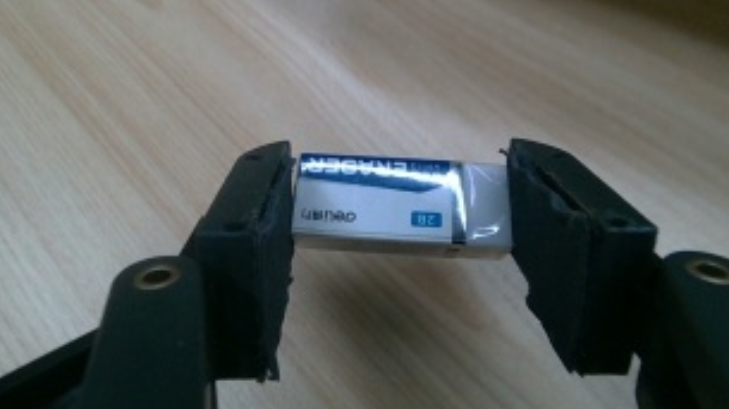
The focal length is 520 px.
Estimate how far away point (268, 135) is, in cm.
14.6
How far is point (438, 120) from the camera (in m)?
0.146
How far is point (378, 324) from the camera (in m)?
0.120
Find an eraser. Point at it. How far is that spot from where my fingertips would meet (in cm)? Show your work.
Where the fingertips would meet: at (395, 183), depth ≈ 11.2 cm
Eraser: at (393, 206), depth ≈ 9.3 cm
Ahead = object depth − fingertip depth = 9.3 − 11.2 = -1.9 cm
Right of the fingertips ≈ -0.2 cm
Down from the fingertips ≈ 0.3 cm
Distance = √(ahead² + right² + down²) = √((-1.9)² + (-0.2)² + 0.3²) = 1.9 cm
